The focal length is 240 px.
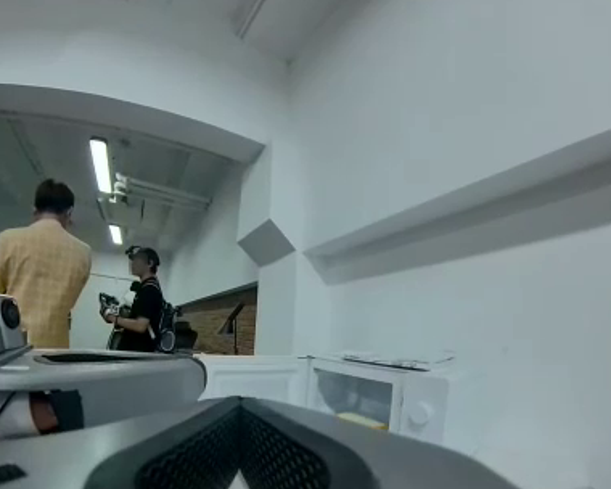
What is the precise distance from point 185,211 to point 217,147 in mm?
3062

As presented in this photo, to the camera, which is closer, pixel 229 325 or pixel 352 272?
pixel 352 272

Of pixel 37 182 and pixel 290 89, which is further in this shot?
pixel 37 182

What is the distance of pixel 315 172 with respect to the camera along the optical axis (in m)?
1.299

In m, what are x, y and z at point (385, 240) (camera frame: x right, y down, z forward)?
(0.343, -0.021, 1.065)

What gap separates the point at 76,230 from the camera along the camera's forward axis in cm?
429.5

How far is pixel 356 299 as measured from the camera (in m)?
1.112

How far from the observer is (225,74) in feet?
4.710

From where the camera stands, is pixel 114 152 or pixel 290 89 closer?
pixel 290 89

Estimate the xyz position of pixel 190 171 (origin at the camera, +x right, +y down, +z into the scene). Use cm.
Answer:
(-155.7, -107.4, 313.0)

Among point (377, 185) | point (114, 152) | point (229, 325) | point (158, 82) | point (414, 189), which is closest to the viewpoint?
point (414, 189)

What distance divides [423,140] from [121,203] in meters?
3.992

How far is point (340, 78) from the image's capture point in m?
1.290

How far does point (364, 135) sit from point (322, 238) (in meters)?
0.492

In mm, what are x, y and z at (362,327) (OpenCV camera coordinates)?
(260, 356, 1042)

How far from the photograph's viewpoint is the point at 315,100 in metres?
1.451

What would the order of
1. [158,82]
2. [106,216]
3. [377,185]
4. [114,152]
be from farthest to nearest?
[106,216] > [114,152] > [158,82] > [377,185]

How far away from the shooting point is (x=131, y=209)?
3510mm

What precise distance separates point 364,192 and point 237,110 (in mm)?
965

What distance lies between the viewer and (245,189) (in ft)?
5.179

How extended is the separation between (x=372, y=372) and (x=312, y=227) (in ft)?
2.578

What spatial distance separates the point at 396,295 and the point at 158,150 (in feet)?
10.657

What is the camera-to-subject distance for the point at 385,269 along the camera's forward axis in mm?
1030
